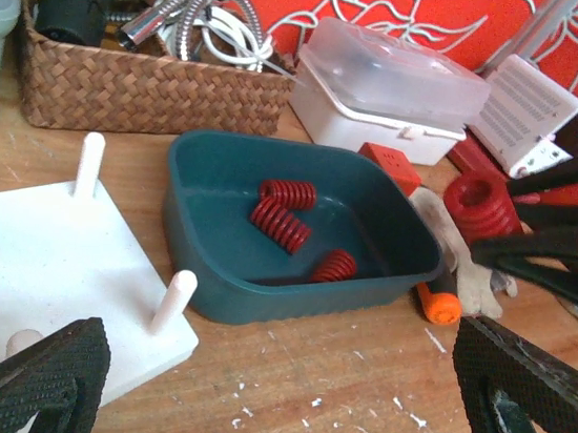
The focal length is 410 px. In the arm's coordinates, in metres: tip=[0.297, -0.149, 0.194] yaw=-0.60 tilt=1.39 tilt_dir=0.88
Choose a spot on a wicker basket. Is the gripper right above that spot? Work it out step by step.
Wicker basket: at (76, 87)
Going straight down, the gripper lands: below the image
Error right in the image ≈ -0.135 m
Error up in the image ≈ 0.268 m
Image right, in the arm's axes = (cos(yaw), sin(yaw)) = (cos(-0.60), sin(-0.60)) = (0.825, -0.565)
Image up, in the arm's axes = (-sin(yaw), cos(yaw)) = (0.565, 0.825)
Move = error right * image right + error up * image up = -0.135 * (0.825, -0.565) + 0.268 * (0.565, 0.825) = (0.040, 0.297) m
Target = tip + move = (0.297, -0.149) + (0.040, 0.297) = (0.337, 0.148) m
Distance to move = sqrt(0.040^2 + 0.297^2) = 0.300 m
Lined up (within 0.02 m)? 0.300 >= 0.02, so no
